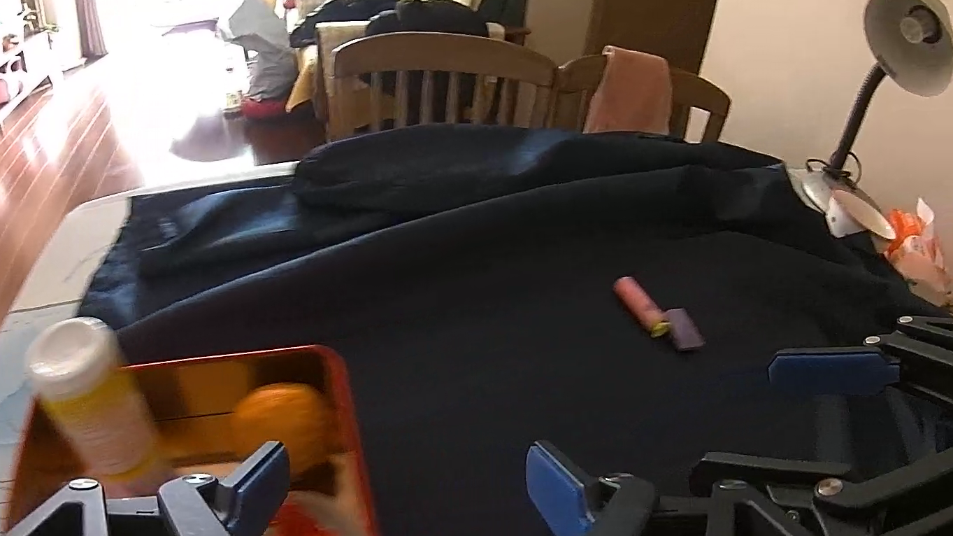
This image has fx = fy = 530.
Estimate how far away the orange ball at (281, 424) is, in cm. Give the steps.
Real span ≈ 5.2 cm
Endpoints: (236, 407), (329, 442)
Span in pixels = √((329 - 236)² + (442 - 407)²) = 99 px
Distance = focal length · real span / span in pixels = 530 · 5.2 / 99 = 27.8 cm
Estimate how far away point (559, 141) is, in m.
0.49
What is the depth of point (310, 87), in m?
1.91
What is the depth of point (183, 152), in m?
2.28
